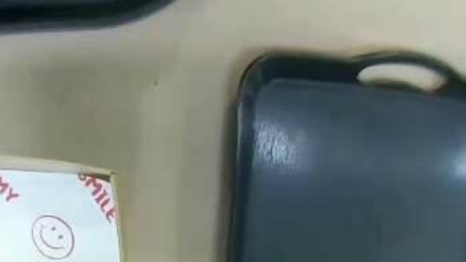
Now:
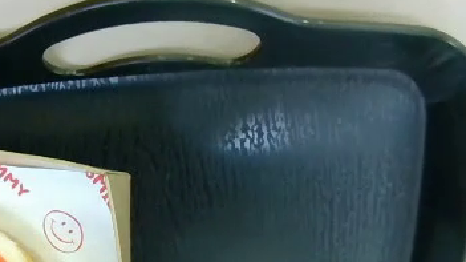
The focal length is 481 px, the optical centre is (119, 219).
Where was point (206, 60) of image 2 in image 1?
[418, 88]
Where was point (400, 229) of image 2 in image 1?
out of view
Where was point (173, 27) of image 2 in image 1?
[407, 70]
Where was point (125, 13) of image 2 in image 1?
[408, 60]
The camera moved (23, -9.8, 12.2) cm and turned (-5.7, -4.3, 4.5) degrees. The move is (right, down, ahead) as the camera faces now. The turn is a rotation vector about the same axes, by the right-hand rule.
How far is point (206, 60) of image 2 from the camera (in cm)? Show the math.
In image 1: (418, 88)
Lens distortion: too large to triangulate
Depth by eye: about 18.5 cm
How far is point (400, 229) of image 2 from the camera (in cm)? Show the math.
In image 1: out of view, so can't triangulate
Depth by eye: about 20.7 cm
